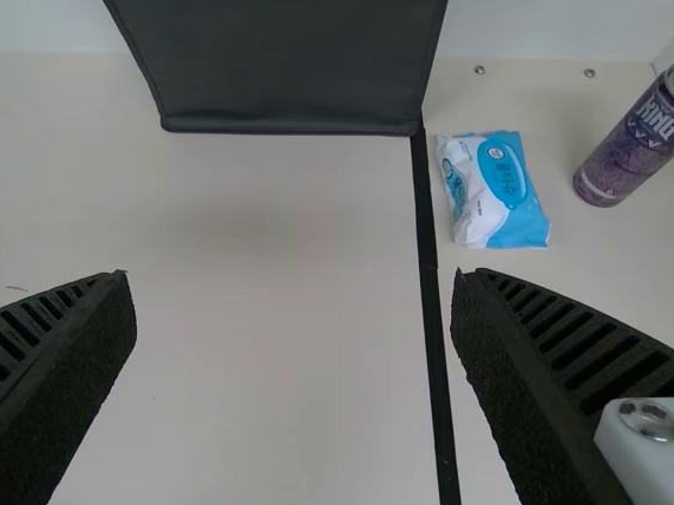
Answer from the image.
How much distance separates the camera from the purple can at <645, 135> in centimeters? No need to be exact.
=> 41 cm.
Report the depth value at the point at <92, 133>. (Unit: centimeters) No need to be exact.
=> 53 cm.
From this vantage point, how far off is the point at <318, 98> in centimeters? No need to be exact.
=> 50 cm.
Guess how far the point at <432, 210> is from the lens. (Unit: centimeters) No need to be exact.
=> 50 cm.
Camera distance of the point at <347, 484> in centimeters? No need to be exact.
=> 38 cm.
